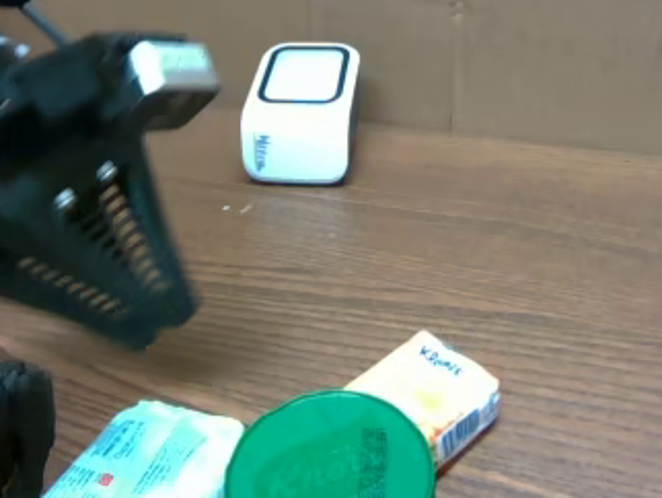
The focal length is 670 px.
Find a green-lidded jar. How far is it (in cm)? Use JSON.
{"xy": [332, 468], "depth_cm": 20.6}
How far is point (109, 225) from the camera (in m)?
0.243
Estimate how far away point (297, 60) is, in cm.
59.1
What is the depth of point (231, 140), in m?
0.648
